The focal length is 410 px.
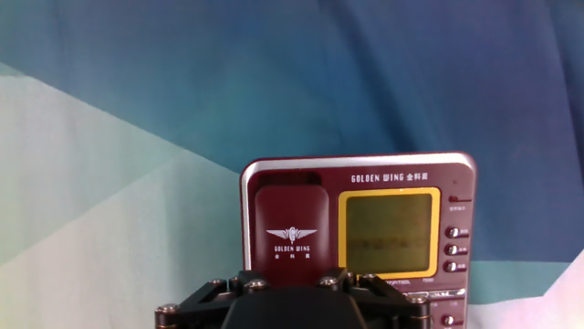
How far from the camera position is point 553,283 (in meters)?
0.371

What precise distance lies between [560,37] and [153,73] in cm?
36.5

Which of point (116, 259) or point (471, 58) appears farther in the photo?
point (471, 58)

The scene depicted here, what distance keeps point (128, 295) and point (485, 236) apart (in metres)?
0.308

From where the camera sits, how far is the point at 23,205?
0.331m

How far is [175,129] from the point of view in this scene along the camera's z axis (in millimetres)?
344

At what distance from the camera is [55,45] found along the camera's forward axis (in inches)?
13.28

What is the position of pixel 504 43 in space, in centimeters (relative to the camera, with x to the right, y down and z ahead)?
(18.7, -11.4, 37.2)

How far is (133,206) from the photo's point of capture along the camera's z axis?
339 mm

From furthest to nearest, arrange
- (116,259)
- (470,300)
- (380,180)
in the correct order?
(470,300) > (116,259) > (380,180)

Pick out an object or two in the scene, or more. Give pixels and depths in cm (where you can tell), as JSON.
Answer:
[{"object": "maroon telephone", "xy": [365, 171], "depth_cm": 28.7}, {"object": "dark red handset", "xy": [292, 228]}]

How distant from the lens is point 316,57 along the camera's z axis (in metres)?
0.356

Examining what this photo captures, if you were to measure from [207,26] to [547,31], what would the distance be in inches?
12.04

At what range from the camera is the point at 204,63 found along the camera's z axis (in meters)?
0.347

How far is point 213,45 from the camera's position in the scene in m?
0.348

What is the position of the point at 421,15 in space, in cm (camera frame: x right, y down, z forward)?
(11.1, -13.6, 36.5)

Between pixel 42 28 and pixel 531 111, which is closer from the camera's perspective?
pixel 42 28

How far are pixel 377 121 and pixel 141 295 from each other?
0.245m
